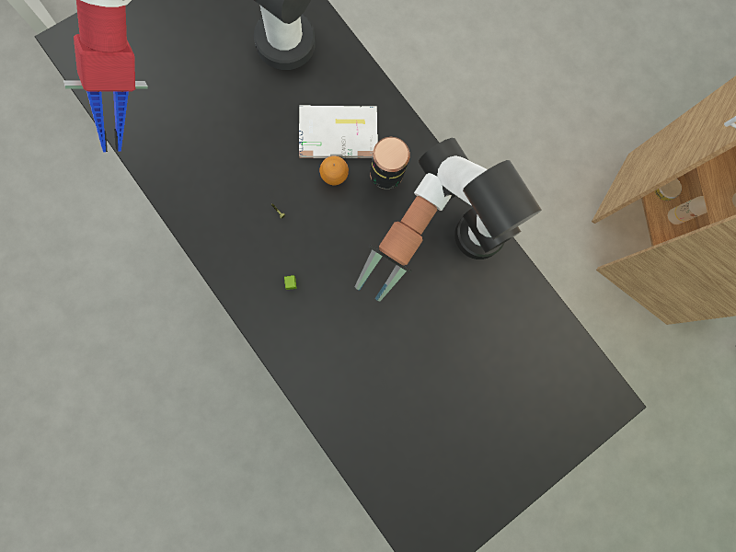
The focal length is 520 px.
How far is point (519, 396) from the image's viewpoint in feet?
3.54

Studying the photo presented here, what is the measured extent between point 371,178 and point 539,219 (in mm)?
938

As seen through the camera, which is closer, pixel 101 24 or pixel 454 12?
pixel 101 24

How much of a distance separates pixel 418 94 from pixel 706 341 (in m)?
1.33

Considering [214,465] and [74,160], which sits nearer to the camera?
[214,465]

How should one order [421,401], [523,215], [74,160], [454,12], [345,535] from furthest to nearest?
[454,12]
[74,160]
[345,535]
[421,401]
[523,215]

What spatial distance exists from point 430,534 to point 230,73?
1.05 m

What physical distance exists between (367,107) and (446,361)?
57.7 centimetres

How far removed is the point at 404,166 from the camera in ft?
3.40

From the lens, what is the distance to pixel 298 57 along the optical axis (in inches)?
44.92

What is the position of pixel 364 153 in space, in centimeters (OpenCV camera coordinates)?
(-0.7, -26.6, 113.6)

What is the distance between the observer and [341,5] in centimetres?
195.0

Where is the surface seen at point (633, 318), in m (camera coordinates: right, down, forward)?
(0.919, 0.148, 1.812)

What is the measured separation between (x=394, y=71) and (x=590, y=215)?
0.88m

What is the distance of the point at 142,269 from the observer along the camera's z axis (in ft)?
5.71

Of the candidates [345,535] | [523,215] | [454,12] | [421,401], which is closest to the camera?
[523,215]

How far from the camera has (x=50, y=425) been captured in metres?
1.64

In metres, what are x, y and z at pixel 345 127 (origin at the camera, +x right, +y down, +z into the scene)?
(-0.049, -0.324, 1.143)

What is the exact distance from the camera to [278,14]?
38.51 inches

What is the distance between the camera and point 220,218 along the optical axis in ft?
3.62

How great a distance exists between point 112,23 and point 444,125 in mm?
1336

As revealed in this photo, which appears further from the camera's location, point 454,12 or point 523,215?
point 454,12

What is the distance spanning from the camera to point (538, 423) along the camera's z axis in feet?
3.52
